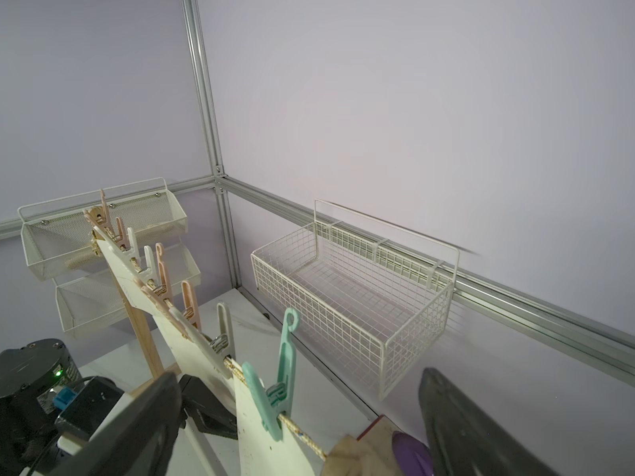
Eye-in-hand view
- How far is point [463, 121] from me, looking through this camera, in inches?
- It's 12.6 inches away.
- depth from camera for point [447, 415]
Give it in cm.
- It's about 8.2 centimeters away.
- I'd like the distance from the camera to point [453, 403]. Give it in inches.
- Its depth is about 3.1 inches.
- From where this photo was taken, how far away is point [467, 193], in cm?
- It's 34.1 centimeters away.
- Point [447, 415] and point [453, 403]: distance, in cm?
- 0.5 centimeters
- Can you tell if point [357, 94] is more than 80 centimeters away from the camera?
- No.
